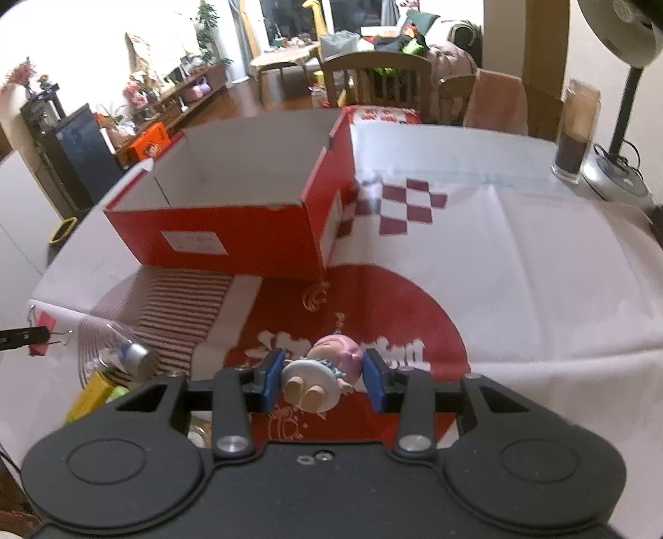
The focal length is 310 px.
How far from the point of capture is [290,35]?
11.351ft

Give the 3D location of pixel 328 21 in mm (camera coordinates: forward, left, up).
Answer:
(3358, -46, 3893)

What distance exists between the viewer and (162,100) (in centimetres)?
254.2

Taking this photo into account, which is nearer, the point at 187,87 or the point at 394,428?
the point at 394,428

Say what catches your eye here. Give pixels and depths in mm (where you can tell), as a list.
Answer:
- red box (232, 219): 269 mm
- little doll (323, 373): 124 mm
- white cloth (538, 270): 290 mm
- tall glass (576, 132)

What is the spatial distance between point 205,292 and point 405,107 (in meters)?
1.68

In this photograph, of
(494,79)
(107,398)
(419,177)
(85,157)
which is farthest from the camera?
(85,157)

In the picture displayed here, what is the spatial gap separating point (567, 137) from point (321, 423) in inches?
21.61

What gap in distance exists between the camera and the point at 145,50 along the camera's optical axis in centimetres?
219.1

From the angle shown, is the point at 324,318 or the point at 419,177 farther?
the point at 419,177

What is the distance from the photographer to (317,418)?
9.26 inches

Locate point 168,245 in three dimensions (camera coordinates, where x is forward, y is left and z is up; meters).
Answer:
(0.333, 0.188, 0.045)

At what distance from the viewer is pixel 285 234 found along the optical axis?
0.27m

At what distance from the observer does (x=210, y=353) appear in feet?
0.90

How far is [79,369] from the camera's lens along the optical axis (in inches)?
11.62

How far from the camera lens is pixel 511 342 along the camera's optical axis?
0.25 meters

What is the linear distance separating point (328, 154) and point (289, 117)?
14.3cm

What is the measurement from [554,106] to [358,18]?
4213mm
